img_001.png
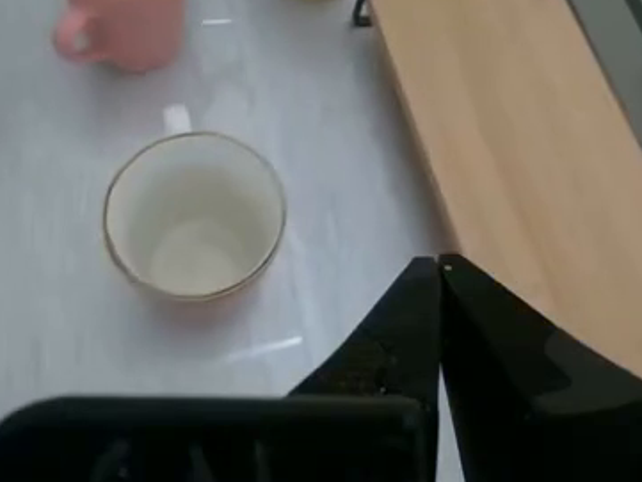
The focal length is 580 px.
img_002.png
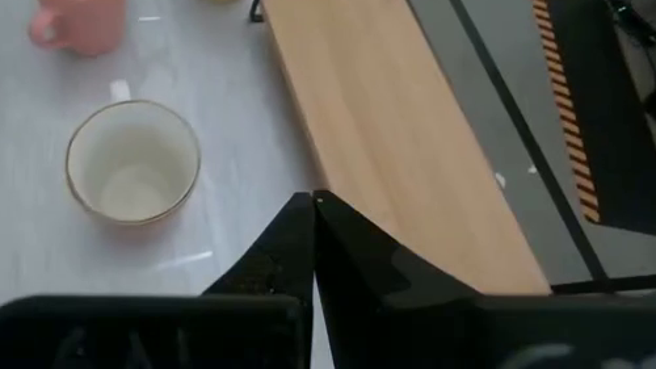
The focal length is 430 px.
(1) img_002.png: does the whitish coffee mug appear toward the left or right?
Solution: left
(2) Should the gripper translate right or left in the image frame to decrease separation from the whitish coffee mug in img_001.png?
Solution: left
